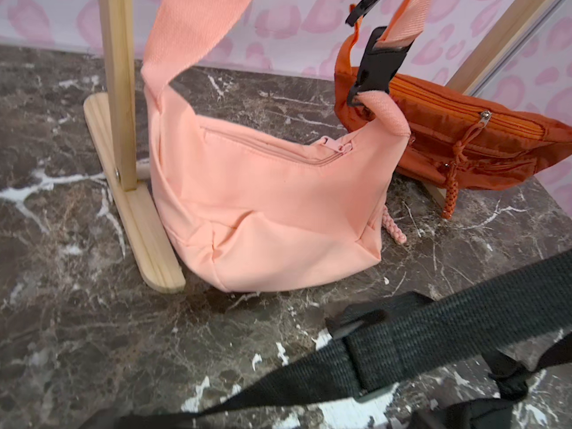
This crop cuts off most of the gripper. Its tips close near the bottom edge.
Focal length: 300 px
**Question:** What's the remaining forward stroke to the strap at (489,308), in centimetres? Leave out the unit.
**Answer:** 3.3

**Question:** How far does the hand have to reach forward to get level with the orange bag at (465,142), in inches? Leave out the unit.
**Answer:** 13.5

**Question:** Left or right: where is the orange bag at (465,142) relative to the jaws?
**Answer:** right

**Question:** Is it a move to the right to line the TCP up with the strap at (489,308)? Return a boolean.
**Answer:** true

